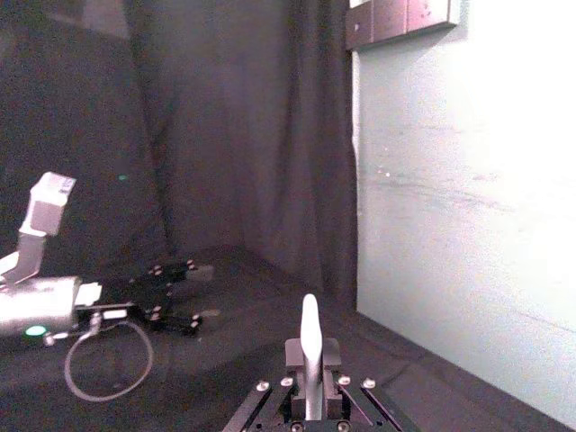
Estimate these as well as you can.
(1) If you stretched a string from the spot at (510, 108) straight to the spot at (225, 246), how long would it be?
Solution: 692 mm.
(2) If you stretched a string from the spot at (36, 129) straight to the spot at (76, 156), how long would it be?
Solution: 81 mm.
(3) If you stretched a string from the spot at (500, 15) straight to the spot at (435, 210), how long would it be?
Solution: 372 mm.
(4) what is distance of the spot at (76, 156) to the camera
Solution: 724 mm.
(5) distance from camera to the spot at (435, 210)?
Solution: 766 mm.
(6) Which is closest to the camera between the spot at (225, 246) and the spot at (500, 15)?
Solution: The spot at (500, 15).
